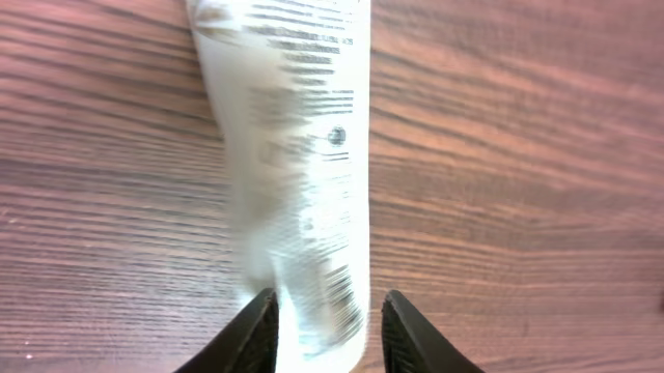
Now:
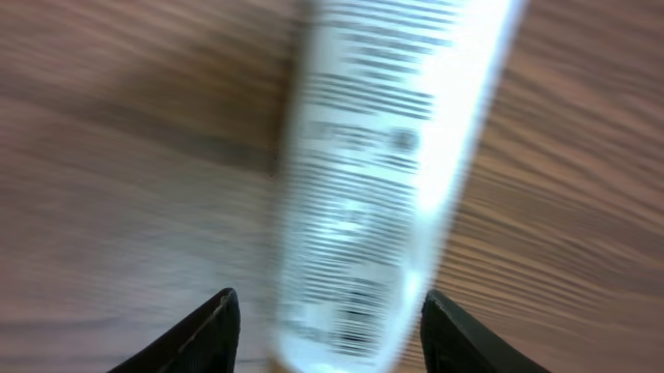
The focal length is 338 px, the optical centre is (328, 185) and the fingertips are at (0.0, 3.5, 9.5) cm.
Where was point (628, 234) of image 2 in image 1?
[529, 194]
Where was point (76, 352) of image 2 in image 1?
out of view
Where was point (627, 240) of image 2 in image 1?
[530, 200]
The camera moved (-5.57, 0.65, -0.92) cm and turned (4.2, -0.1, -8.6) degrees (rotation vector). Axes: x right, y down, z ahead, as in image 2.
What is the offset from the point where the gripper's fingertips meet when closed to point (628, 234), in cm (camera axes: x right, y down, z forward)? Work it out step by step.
In image 1: (529, 194)
Lens distortion: small
With the camera's turn undone = (529, 194) rotated by (-4.2, 0.1, 8.6) degrees = (526, 249)
Shift in x = 526 - 628 = -102 px
Pixels from centre = 526 - 328 = 198 px
Depth = (focal length * move right - pixels from centre * move ahead) / shift = (338 * (-5.57) - 198 * (-0.92)) / (-102) = (-1882.66 - (-182.16)) / (-102) = -1700.5 / (-102) = 16.7 cm
Right of the camera ≈ 15.0 cm
Down from the camera ≈ 2.5 cm
Offset = (right, down, depth) - fingertips = (15.0, 2.5, 16.7) - (0.0, 3.5, 9.5) = (15.0, -1.0, 7.2) cm
Would the fingertips close on that exact spot? no
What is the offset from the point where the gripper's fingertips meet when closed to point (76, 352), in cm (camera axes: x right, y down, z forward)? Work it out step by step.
In image 1: out of view, so can't triangulate
Depth by eye ≈ 14.7 cm
Right of the camera ≈ -11.1 cm
Down from the camera ≈ 7.4 cm
Offset = (right, down, depth) - fingertips = (-11.1, 7.4, 14.7) - (0.0, 3.5, 9.5) = (-11.1, 3.9, 5.2) cm
Would the fingertips close on that exact spot? no
